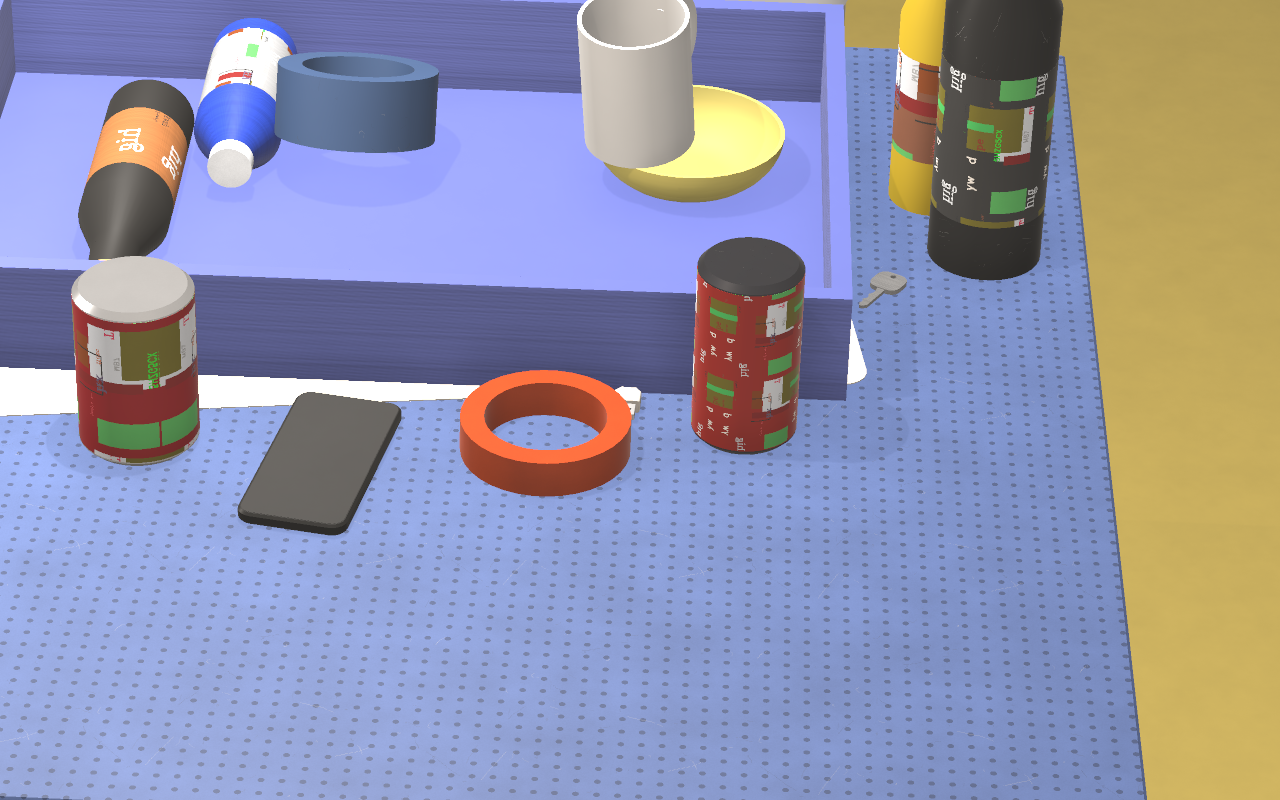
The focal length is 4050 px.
point-to-point distance the point at (400,343)–the point at (655,149) (m) = 0.27
lens-to-mug at (637,79) distance (m) = 2.67
closer to viewer the can at (747,345) vs the point at (1271,130) = can at (747,345)
